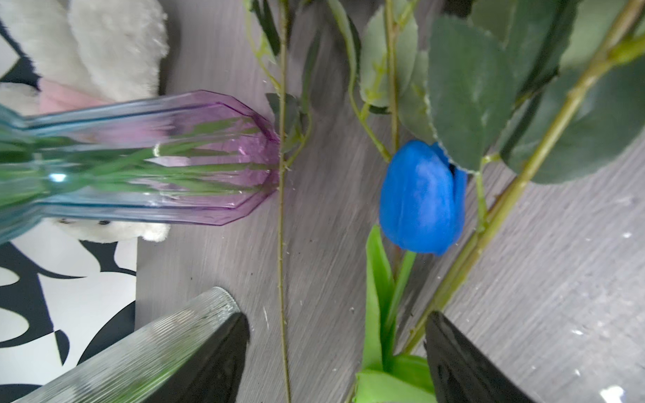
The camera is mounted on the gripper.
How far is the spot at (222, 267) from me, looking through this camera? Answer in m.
I'd say 0.29 m.
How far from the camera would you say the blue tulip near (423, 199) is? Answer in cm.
8 cm.
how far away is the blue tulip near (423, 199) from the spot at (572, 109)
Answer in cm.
It's about 5 cm.
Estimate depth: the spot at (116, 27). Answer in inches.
8 in.
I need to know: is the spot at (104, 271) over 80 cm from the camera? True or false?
False.
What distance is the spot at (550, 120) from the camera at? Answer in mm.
Close to 69 mm.
